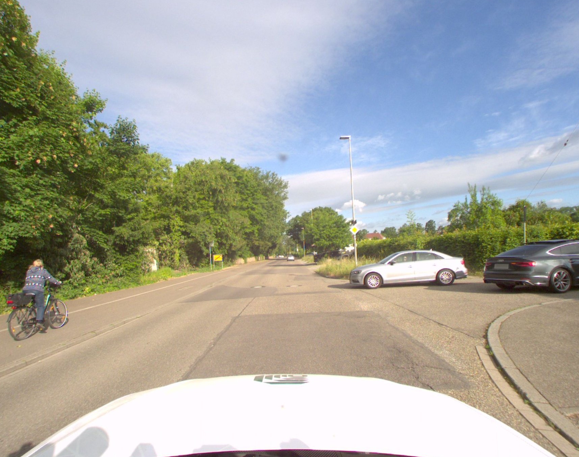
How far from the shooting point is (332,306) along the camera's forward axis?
8635mm

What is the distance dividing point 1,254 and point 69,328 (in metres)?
5.34

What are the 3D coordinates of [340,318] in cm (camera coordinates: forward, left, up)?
(697, -107, -191)

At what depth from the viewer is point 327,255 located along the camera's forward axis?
40.3 meters

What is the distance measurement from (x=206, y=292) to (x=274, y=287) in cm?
318

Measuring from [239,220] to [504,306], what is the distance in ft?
124

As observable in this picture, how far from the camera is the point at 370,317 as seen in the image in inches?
271

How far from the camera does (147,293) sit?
47.0ft

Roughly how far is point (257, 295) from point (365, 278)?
13.9ft

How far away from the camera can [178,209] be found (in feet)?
111

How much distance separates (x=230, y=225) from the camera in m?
39.0

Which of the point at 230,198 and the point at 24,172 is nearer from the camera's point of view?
the point at 24,172

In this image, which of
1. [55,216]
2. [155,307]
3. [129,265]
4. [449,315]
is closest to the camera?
[449,315]

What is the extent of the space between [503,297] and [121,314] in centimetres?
1056

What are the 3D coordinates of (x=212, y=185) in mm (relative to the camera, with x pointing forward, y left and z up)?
(37584, 8897, 4769)

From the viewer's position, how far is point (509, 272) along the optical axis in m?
9.05

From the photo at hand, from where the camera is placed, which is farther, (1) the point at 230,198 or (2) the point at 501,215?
(1) the point at 230,198

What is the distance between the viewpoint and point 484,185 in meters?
25.6

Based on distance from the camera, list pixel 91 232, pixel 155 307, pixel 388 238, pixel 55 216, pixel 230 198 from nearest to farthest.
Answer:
pixel 155 307, pixel 55 216, pixel 91 232, pixel 388 238, pixel 230 198

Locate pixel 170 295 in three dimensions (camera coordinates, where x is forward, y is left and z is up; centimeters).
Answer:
(1371, 514, -286)

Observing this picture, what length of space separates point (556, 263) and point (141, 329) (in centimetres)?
1048

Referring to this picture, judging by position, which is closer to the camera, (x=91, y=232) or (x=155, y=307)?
(x=155, y=307)

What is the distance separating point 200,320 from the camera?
754 cm
